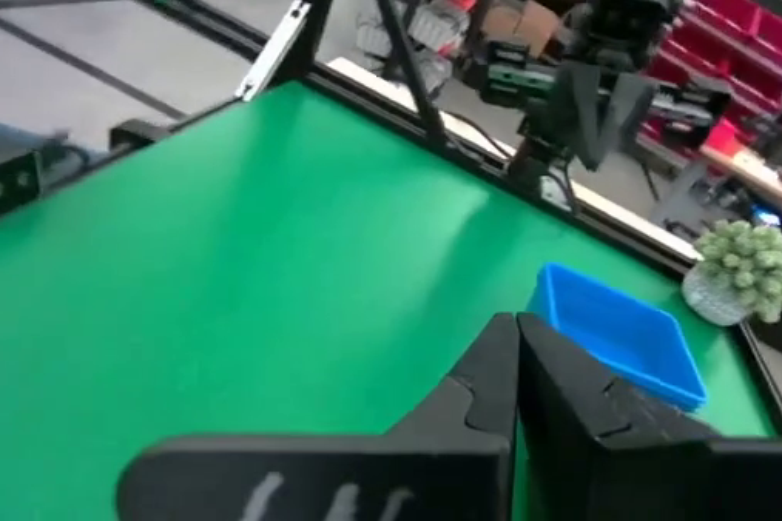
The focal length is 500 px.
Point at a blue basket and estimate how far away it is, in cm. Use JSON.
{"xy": [625, 330], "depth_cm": 50.3}
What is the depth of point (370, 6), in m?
2.620
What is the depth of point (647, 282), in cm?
69.8
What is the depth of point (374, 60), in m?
2.703
